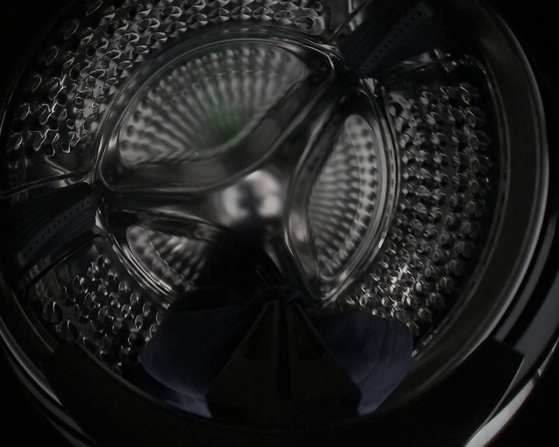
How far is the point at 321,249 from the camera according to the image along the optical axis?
0.258 meters

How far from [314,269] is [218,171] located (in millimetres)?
219

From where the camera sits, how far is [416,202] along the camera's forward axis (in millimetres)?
191

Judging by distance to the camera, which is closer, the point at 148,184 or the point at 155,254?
the point at 148,184

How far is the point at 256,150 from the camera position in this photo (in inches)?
6.50

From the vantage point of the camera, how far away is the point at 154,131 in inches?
5.74

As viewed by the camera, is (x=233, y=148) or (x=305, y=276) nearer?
(x=233, y=148)

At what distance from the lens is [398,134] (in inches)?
7.14

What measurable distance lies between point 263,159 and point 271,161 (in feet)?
0.035

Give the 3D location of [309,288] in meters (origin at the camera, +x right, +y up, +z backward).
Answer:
(0.057, -0.123, -0.266)

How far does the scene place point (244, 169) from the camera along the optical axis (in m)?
0.167

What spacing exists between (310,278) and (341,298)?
0.085 meters

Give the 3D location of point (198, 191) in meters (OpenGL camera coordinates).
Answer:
(-0.097, 0.038, -0.167)

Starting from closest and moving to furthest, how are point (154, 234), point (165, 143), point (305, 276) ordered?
point (165, 143) < point (154, 234) < point (305, 276)

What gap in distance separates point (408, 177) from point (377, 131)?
91 mm

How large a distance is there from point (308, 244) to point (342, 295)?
14.2cm

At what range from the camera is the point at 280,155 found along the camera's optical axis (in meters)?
0.171

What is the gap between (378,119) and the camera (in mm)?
192

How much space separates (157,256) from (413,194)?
427mm

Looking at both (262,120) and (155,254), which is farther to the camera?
(155,254)

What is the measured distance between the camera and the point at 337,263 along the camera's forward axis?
0.277m

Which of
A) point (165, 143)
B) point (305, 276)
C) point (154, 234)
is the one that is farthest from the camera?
point (305, 276)

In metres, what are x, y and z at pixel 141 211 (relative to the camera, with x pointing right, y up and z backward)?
(-0.193, 0.016, -0.167)
